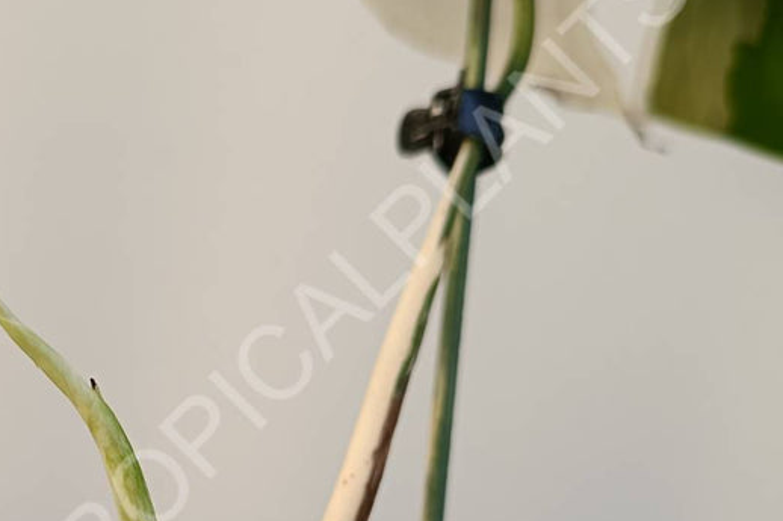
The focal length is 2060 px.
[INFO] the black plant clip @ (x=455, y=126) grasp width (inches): 0.6
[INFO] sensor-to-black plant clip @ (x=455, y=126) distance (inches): 13.3
